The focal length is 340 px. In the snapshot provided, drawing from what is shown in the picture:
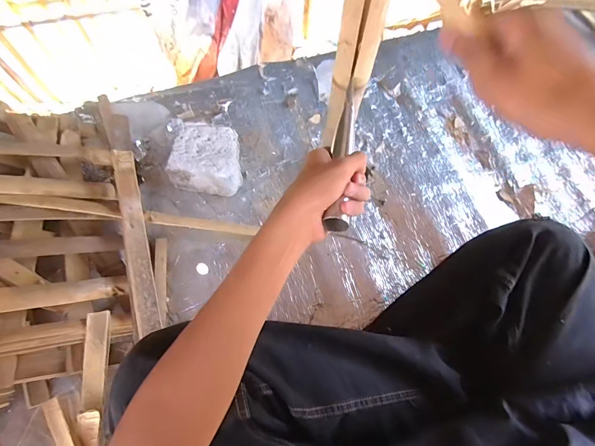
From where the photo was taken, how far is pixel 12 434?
483 millimetres

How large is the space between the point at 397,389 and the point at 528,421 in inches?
5.03

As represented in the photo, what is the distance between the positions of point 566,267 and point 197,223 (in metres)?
0.555

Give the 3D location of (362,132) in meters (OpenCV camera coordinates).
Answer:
(0.137, -0.193, 0.740)

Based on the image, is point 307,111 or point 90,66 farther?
point 90,66

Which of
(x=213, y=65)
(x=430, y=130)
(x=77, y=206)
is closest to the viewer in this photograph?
(x=77, y=206)

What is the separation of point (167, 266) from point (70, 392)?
0.236 meters

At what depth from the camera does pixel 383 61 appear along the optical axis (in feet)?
2.697

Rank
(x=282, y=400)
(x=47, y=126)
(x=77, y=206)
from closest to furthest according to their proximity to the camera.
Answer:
(x=282, y=400) → (x=77, y=206) → (x=47, y=126)

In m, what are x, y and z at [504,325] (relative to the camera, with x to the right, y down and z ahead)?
(0.250, 0.125, 0.430)

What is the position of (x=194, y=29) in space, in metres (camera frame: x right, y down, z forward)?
(-0.363, -0.680, 1.181)

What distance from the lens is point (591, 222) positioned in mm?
657

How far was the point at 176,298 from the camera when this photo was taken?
22.94 inches

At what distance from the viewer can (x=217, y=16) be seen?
3.698ft

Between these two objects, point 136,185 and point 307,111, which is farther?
point 307,111

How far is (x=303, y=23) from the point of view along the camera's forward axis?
4.738 feet

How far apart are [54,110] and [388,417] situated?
1820 mm

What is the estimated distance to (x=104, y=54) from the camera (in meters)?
1.370

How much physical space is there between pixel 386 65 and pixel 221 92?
0.393m

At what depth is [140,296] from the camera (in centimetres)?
52.2

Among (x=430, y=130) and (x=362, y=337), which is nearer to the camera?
(x=362, y=337)

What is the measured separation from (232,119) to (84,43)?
103.2cm

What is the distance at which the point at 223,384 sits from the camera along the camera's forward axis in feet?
1.046
